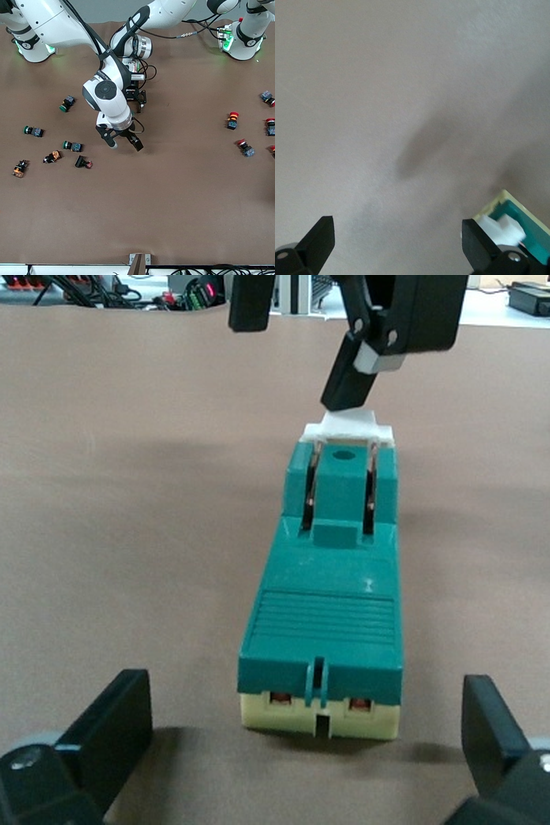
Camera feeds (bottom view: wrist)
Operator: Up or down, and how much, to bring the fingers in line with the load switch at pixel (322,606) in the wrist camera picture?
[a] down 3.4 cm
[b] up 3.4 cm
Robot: b
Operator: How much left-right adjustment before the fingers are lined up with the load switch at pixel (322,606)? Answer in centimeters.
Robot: right 0.5 cm
